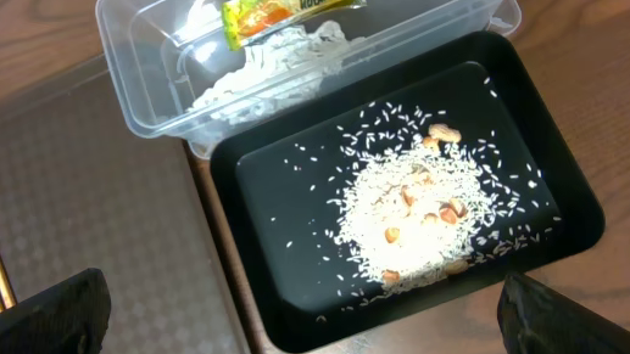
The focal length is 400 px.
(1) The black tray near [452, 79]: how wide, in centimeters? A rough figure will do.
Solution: 28 cm
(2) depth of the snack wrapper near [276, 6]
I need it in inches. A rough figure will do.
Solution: 14 in
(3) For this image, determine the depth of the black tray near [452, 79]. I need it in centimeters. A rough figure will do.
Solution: 36 cm
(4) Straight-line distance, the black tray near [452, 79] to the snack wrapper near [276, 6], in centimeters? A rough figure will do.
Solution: 18 cm
